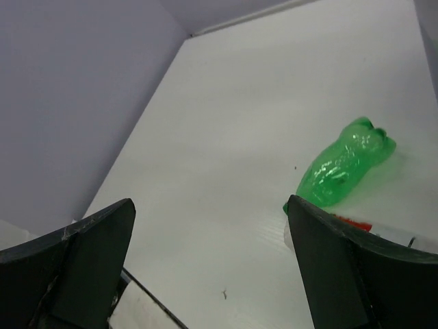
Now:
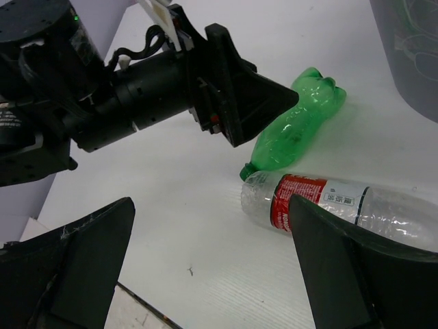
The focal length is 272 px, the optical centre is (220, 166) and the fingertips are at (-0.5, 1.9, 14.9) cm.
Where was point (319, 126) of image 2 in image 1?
[366, 171]
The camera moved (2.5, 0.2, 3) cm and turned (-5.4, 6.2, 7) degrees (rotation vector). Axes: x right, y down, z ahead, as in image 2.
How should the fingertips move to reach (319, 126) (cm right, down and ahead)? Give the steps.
Match in image 1: (366, 171)
Lens distortion: small, but the point shifts too little to triangulate reliably
Depth by eye ≈ 31.3 cm
Right of the camera = (x − centre x) × depth ÷ focal length = (319 − 220) × 31.3 ÷ 272 = 11.4 cm
Down from the camera = (y − centre y) × depth ÷ focal length = (126 − 166) × 31.3 ÷ 272 = -4.6 cm
Offset = (right, down, depth) − fingertips = (11.4, -4.6, 31.3) − (-0.5, 1.9, 14.9) = (11.9, -6.5, 16.4) cm
Would the fingertips close on that exact spot? no
